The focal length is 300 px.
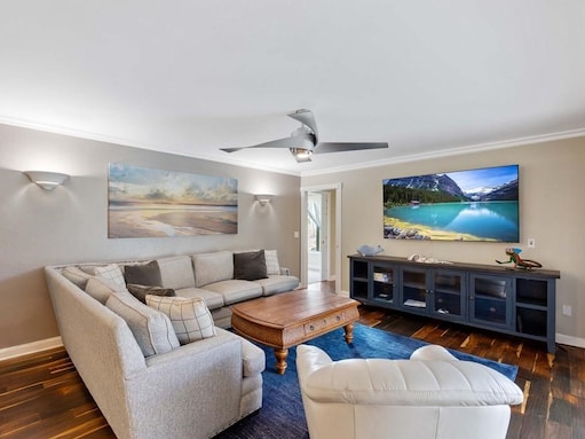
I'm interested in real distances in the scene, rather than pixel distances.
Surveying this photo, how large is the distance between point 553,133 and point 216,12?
156 inches

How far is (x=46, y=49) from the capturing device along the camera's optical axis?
1679 millimetres

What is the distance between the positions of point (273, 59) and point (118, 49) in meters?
0.94

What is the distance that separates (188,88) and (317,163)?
3.17 m

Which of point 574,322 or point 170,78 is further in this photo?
point 574,322

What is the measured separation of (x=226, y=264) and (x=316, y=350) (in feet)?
9.64

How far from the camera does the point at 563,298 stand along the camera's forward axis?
3580 mm

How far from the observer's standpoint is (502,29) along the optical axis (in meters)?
1.71

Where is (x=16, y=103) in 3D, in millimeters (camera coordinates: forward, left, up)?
(2411, 2450, 1024)

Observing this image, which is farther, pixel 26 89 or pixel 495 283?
pixel 495 283

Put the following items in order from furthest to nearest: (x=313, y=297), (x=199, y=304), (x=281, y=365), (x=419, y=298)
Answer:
(x=419, y=298) → (x=313, y=297) → (x=281, y=365) → (x=199, y=304)

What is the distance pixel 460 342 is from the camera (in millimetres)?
3528

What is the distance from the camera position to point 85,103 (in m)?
2.44

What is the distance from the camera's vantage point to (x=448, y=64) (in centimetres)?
205

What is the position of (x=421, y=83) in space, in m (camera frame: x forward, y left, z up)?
(2.29, -0.94, 1.01)

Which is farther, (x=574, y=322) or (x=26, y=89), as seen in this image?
(x=574, y=322)

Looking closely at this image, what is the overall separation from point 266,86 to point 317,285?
4896 millimetres

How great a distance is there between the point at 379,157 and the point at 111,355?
4.37 meters

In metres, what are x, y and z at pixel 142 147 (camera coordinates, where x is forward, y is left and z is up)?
(3.71, 1.98, 0.94)

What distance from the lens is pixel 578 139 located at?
3551 millimetres

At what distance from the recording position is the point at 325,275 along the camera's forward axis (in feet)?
22.9

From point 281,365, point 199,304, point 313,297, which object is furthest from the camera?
point 313,297

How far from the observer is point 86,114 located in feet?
8.80
